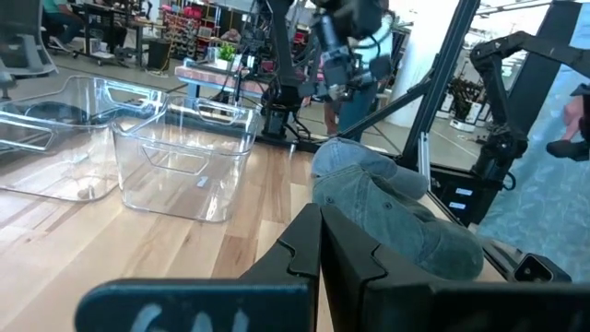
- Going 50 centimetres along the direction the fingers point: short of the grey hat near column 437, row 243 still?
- no
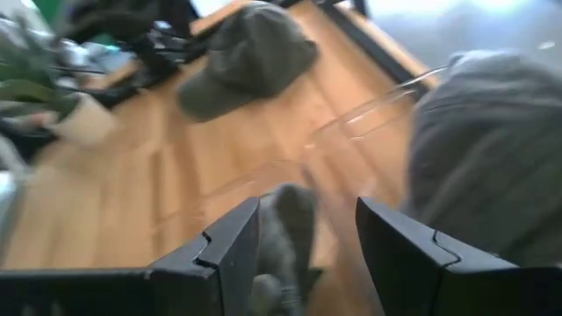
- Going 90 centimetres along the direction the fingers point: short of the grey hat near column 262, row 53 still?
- no
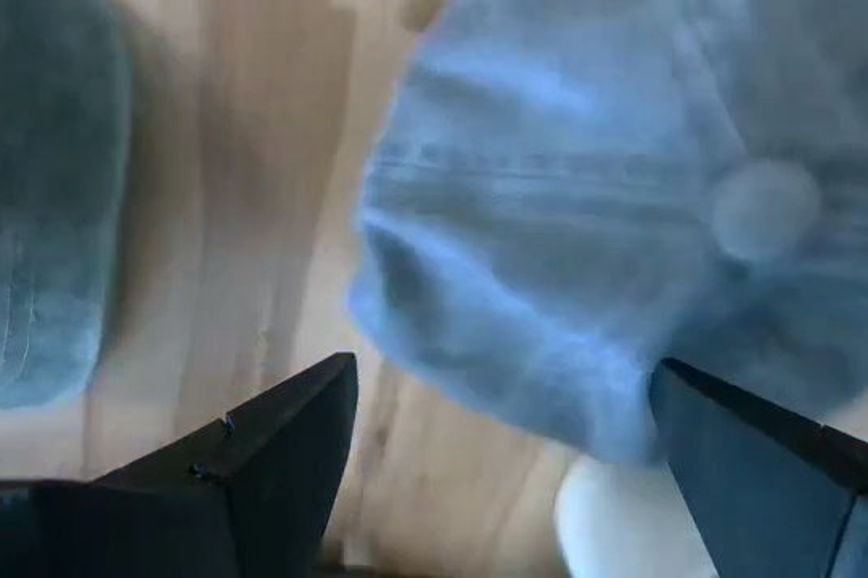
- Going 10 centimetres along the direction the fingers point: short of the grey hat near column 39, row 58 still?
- no
